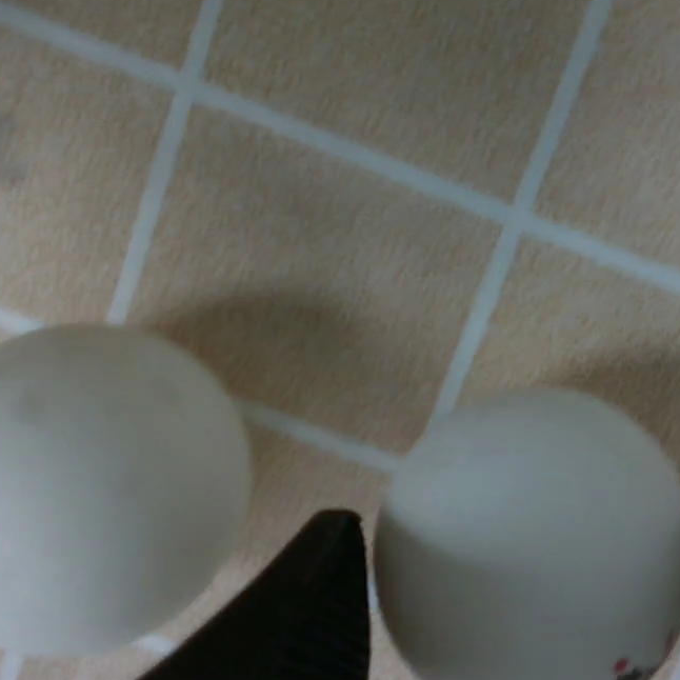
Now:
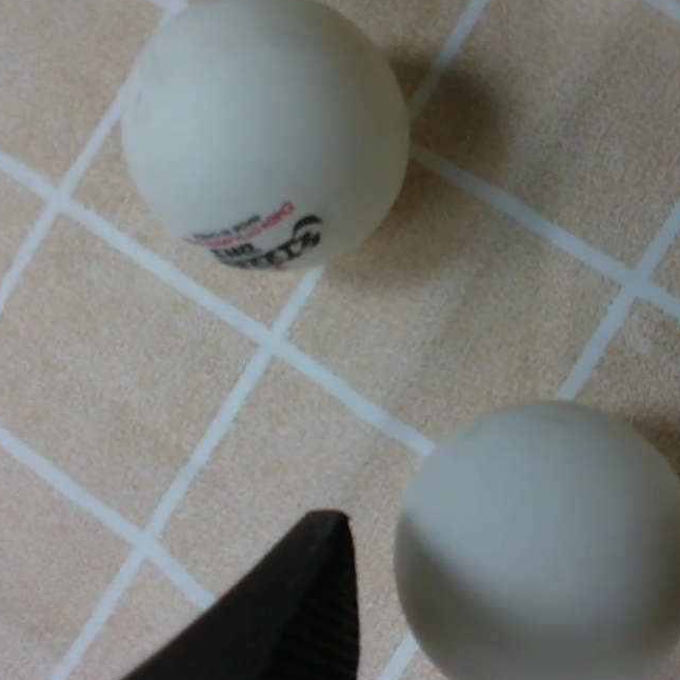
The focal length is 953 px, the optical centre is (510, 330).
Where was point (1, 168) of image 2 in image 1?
out of view
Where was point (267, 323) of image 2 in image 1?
out of view
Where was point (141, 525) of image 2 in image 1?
out of view
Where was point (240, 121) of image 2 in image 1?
out of view
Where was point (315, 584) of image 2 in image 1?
on the gripper
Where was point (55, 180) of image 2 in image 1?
out of view
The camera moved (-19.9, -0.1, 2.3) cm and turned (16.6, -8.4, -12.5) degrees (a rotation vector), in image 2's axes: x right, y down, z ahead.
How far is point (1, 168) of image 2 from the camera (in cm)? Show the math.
Match in image 1: out of view, so can't triangulate
Estimated depth ≈ 17.3 cm
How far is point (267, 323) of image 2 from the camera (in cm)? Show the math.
Match in image 1: out of view, so can't triangulate
Estimated depth ≈ 16.0 cm
